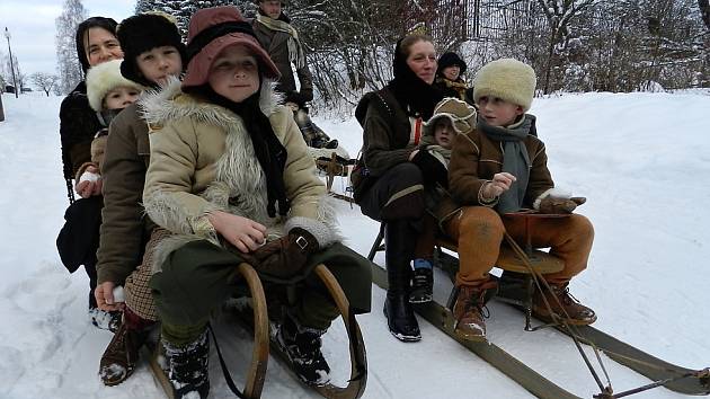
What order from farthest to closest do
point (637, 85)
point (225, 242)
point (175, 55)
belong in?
point (637, 85) > point (175, 55) > point (225, 242)

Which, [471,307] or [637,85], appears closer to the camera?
[471,307]

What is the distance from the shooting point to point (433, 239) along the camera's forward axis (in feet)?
9.10

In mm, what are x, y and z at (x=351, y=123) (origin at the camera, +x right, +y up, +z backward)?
(-78, 1507, -10266)

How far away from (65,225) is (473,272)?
6.01ft

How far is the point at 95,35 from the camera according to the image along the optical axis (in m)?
2.68

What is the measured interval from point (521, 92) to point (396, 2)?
10.1m

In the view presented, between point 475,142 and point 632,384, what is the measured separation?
4.14 ft

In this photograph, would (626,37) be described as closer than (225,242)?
No

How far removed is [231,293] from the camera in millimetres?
1745

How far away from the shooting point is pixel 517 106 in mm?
2594

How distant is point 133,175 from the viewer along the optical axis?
2.05 m

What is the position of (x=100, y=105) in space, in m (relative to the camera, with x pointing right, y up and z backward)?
(-1.19, 0.44, -2.44)

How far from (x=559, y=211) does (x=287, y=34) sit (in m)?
3.62

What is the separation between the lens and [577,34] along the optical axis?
36.4 feet

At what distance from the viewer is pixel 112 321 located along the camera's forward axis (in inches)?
92.2

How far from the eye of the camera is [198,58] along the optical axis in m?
1.88

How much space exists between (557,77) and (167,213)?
33.1 feet

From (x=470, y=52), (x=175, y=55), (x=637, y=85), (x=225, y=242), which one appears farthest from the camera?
(x=470, y=52)

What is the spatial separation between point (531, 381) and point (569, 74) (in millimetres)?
9270

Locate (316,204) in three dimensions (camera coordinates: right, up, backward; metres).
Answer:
(-0.15, -0.02, -2.05)

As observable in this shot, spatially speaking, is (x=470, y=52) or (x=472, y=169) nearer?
(x=472, y=169)

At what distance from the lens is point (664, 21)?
442 inches
